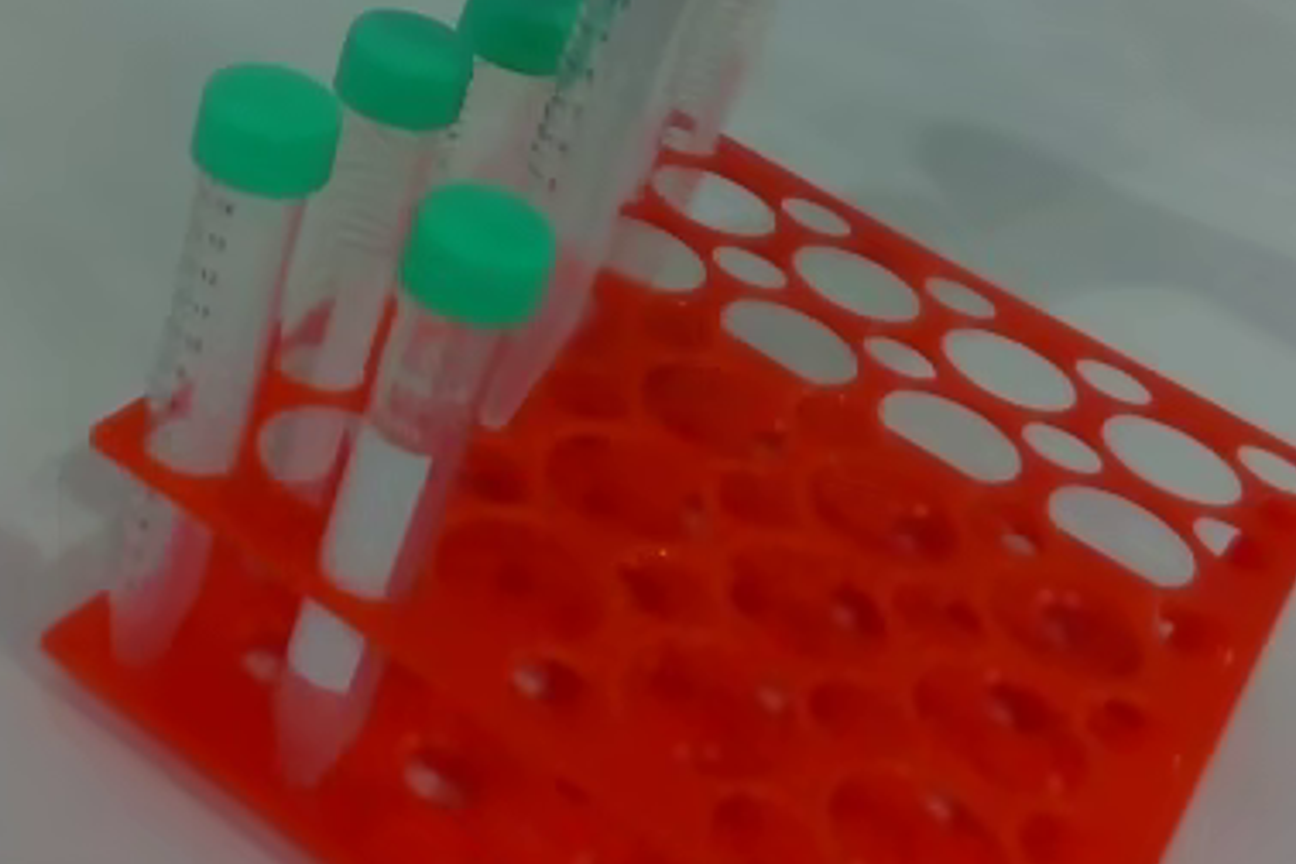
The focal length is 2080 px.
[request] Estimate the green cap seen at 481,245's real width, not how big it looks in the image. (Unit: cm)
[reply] 2.0 centimetres.
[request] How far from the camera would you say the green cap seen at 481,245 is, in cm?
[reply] 28.4 centimetres.
